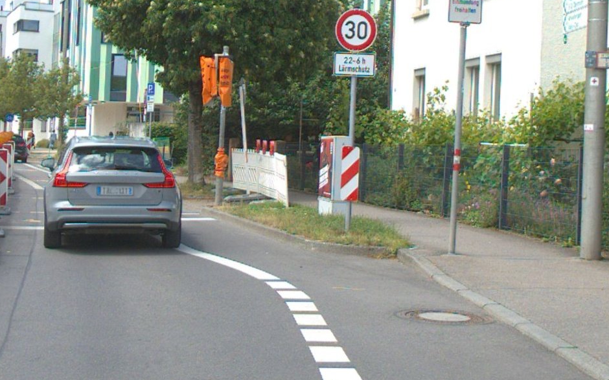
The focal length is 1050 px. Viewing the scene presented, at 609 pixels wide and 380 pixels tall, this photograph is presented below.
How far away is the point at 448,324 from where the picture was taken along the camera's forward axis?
8.92 m

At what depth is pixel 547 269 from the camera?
40.4 ft

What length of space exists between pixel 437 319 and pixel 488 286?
206 centimetres

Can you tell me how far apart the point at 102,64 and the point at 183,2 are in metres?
51.4

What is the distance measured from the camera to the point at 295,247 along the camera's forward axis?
14.8 meters

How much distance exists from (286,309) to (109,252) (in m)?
4.84

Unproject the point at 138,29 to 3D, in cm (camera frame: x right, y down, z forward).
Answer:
(-410, -377, 2546)

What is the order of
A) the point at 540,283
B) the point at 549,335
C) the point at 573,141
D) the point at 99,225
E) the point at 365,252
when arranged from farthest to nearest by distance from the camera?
the point at 573,141
the point at 365,252
the point at 99,225
the point at 540,283
the point at 549,335

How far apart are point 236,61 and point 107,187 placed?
41.1ft

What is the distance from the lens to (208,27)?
23182 millimetres

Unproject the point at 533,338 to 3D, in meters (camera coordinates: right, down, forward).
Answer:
(1.78, 1.10, 8.42)

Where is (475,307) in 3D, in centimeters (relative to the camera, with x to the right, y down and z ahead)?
(157, 103, 988)

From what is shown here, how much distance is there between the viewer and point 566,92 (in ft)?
75.3

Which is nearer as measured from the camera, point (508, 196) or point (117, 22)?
point (508, 196)

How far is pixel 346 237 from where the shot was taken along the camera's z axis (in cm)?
1440

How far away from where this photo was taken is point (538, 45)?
76.0 feet

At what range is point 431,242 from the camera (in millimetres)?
14460

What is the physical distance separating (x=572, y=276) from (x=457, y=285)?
5.00 feet

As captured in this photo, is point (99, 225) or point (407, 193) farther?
point (407, 193)

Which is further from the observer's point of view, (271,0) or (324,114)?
(324,114)

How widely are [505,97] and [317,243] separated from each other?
36.7 ft

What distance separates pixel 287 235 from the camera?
616 inches

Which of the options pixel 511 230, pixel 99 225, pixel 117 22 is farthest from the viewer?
pixel 117 22
